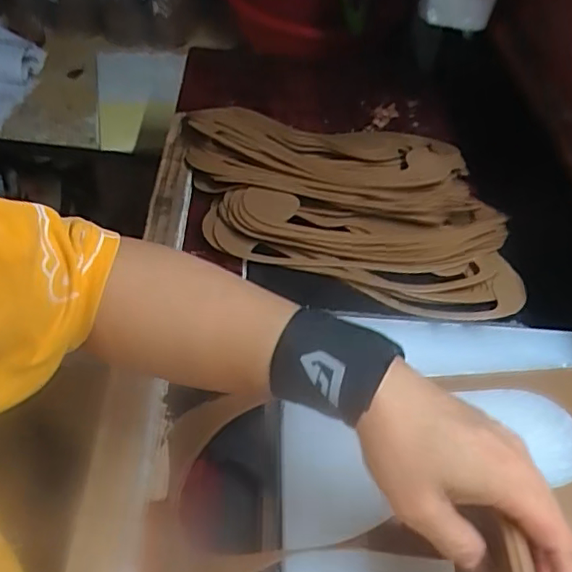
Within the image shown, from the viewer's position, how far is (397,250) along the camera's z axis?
0.574 meters

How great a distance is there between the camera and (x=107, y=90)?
1174 mm

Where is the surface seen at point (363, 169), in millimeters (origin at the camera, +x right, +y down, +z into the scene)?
(85, -127, 635)

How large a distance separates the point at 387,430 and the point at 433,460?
24 mm

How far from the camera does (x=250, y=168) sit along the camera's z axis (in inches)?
24.63

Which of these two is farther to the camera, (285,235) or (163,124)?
(163,124)

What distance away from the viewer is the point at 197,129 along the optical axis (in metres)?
0.653

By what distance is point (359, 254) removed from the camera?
57.6cm

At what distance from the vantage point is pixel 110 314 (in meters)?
0.322

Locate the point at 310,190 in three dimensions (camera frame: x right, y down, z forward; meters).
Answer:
(0.026, -0.099, 0.603)

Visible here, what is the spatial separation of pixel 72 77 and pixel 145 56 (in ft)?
0.524

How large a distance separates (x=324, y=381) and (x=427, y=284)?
0.314 m

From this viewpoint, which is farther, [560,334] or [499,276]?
[499,276]

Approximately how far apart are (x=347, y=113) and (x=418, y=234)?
260 millimetres

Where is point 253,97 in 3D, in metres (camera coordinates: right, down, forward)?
(-0.044, -0.260, 0.799)

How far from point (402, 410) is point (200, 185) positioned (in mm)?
418

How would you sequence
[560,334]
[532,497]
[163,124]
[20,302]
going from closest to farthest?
[532,497]
[20,302]
[560,334]
[163,124]

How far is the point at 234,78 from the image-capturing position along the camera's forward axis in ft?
2.595

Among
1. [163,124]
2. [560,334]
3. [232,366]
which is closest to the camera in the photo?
[232,366]

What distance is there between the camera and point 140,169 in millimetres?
1004

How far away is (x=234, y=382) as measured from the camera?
320 mm

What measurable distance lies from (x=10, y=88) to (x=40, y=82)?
0.068 m

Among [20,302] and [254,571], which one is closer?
[20,302]
